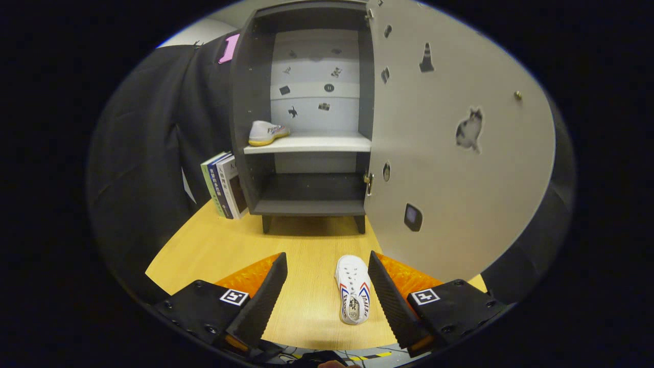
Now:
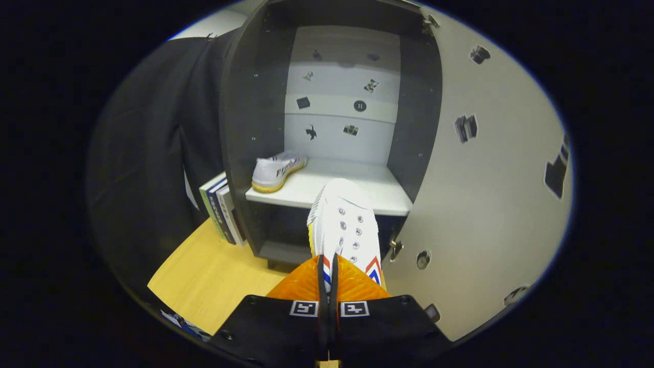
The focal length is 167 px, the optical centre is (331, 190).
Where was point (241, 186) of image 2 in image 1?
[241, 145]
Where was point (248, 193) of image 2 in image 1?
[246, 148]
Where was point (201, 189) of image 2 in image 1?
[203, 165]
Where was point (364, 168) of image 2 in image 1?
[338, 133]
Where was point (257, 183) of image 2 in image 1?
[253, 139]
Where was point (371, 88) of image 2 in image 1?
[336, 74]
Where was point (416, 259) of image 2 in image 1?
[382, 174]
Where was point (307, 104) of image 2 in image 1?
[288, 91]
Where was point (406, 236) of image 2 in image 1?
[375, 166]
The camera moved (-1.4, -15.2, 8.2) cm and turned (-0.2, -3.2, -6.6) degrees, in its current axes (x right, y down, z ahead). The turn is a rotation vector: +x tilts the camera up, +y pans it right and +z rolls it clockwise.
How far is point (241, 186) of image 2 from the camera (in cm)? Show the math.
Same point in image 1: (241, 145)
Lens distortion: too large to triangulate
Depth ~ 29.4 cm
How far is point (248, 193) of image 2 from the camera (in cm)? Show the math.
Same point in image 1: (246, 148)
Lens distortion: too large to triangulate
Depth ~ 30.4 cm
